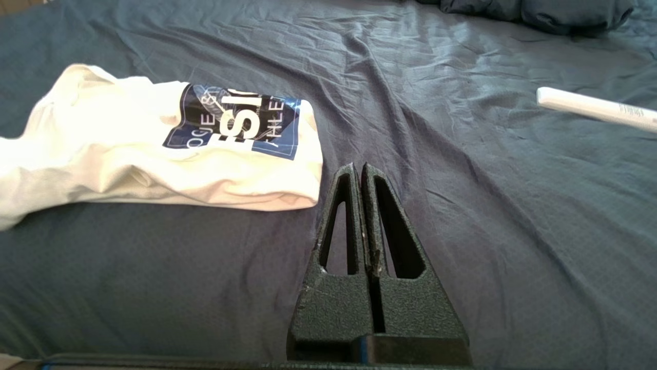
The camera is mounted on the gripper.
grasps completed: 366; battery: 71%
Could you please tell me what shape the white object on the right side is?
It is long, straight and thin, like a stick.
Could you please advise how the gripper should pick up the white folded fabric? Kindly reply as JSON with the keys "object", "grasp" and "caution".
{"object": "white folded fabric", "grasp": "pinch a raised fold or edge between the fingertips and lift slowly", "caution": "avoid catching the dark sheet underneath"}
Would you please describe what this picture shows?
A black two-fingered gripper points over a dark, wrinkled sheet, with a folded white piece of clothing bearing a dark blue printed design on the left and a thin white stick-like object on the right.
i need the depth for the garment located at (128,154)
[cm]
31.8 cm.
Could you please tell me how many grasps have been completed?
366 grasps have been completed.
Is pixel (478,68) nearer the camera than pixel (509,235), or is it the reverse?
Pixel (509,235).
